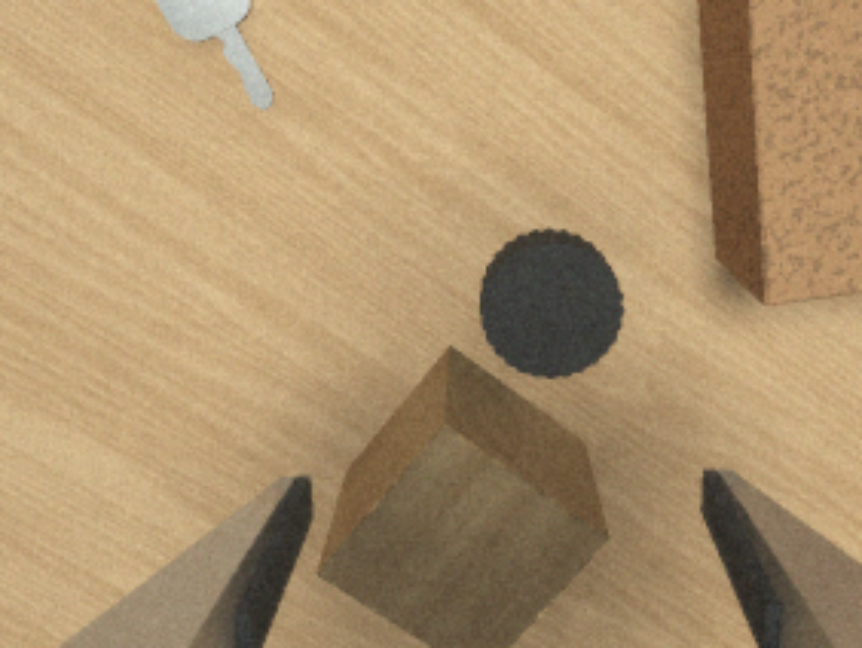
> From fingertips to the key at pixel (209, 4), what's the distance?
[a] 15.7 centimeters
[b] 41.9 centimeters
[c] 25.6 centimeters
a
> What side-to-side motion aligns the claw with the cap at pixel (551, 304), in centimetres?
1.3 centimeters to the right
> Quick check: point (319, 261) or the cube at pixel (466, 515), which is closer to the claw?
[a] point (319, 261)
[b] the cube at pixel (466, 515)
b
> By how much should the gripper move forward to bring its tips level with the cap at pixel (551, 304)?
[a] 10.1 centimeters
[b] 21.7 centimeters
a
